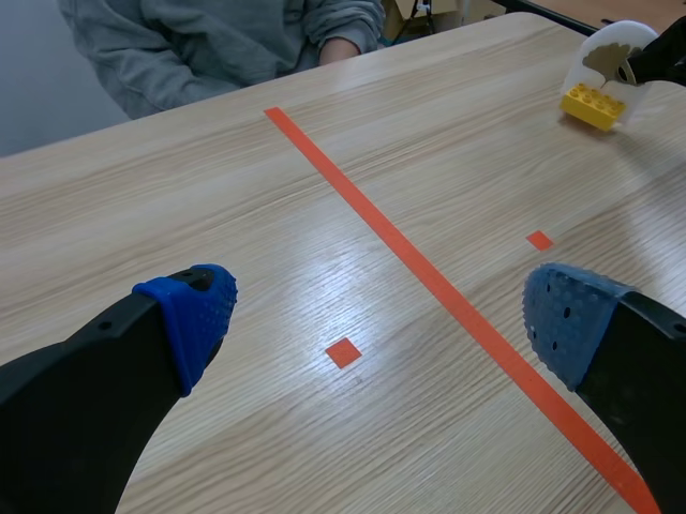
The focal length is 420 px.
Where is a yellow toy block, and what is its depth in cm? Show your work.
Location: (586, 104)
Opposite edges: (566, 94), (617, 118)
Span in pixels = sqrt((617 - 566)**2 + (118 - 94)**2) = 56 px
Real span ~ 6.2 cm
Distance = focal length * real span / span in pixels = 420 * 6.2 / 56 = 46.5 cm
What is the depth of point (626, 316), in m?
0.08
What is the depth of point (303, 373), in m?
0.30
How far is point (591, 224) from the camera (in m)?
0.41
